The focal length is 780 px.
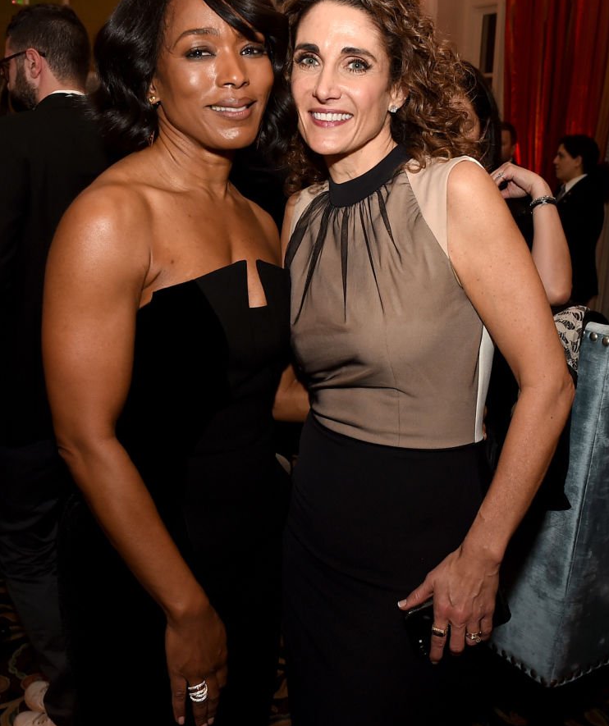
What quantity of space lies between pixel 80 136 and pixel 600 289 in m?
4.51

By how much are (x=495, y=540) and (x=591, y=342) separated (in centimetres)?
68

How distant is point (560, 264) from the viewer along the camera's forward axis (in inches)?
90.0

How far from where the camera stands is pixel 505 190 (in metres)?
2.50

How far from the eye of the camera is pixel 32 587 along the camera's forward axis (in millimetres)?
2136

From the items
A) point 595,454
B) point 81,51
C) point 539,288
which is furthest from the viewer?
point 81,51

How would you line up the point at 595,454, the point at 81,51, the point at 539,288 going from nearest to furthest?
the point at 539,288 < the point at 595,454 < the point at 81,51

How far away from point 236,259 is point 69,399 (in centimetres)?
41

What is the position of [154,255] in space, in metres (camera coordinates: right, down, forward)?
(-0.24, -0.18, 1.26)

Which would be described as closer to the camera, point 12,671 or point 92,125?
point 92,125

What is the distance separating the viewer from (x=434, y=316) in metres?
1.30

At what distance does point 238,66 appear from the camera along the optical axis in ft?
4.46

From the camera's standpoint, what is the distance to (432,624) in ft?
4.42

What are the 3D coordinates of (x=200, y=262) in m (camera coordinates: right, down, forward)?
(-0.18, -0.17, 1.33)

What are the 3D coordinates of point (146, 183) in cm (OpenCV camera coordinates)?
(-27, -31, 132)

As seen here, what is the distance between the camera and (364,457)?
139 centimetres

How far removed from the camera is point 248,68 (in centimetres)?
139

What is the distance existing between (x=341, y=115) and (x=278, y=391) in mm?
605

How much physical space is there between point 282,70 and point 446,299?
0.60m

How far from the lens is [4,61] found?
2.32 metres

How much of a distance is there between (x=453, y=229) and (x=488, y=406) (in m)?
0.45

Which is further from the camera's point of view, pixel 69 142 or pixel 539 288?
pixel 69 142

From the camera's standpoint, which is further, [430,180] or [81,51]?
[81,51]
